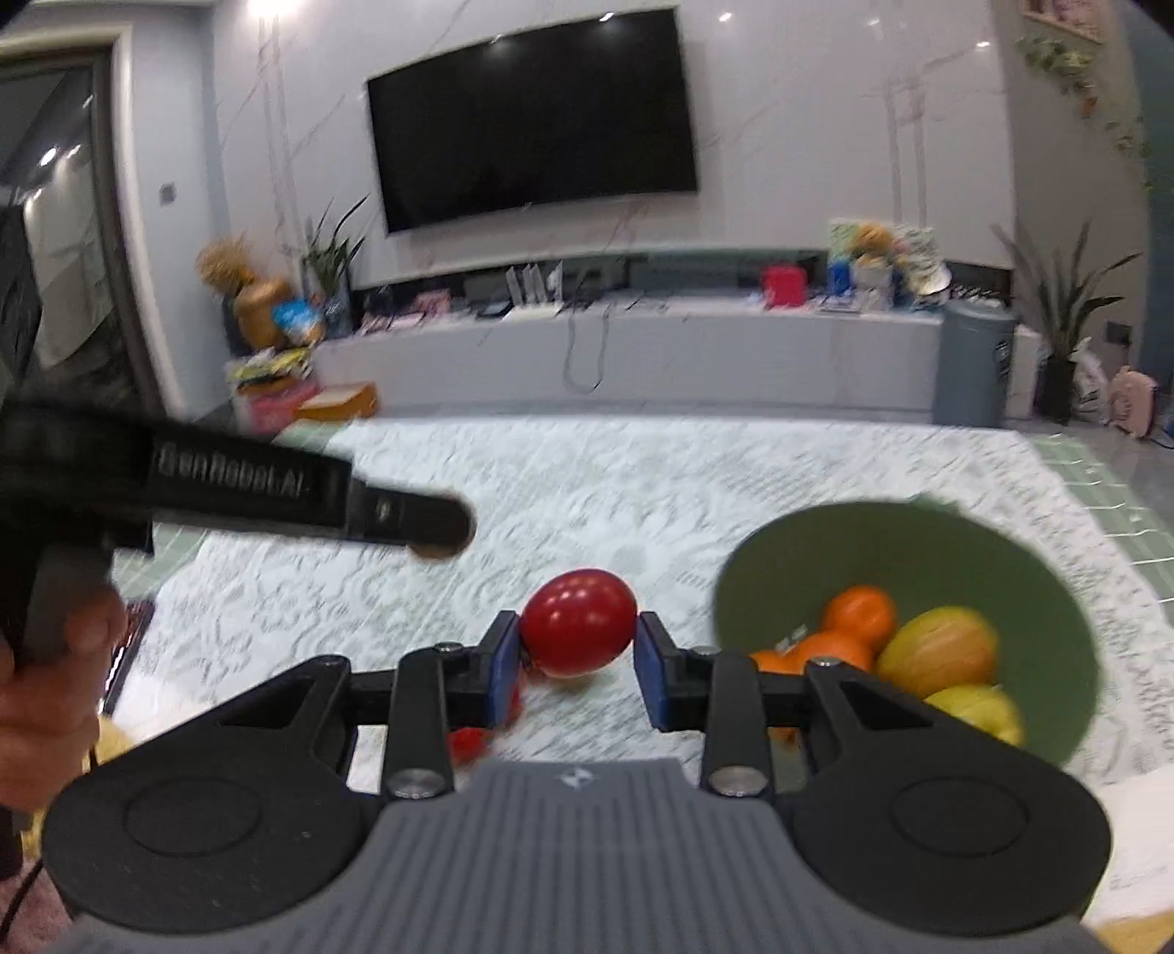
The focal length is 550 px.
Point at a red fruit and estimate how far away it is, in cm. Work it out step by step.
Pixel: (580, 621)
Edge pixels: (526, 648), (632, 595)
Span in the image = √((632 - 526)² + (648 - 595)²) = 119 px
Real span ≈ 3.1 cm
Distance = focal length × real span / span in the image = 550 × 3.1 / 119 = 14.3 cm
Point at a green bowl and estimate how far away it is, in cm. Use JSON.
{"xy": [931, 558], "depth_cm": 27.1}
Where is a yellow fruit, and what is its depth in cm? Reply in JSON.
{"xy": [947, 647], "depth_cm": 21.1}
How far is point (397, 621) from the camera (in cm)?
36.9
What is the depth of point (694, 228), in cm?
173.4
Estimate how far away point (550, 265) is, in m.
1.934
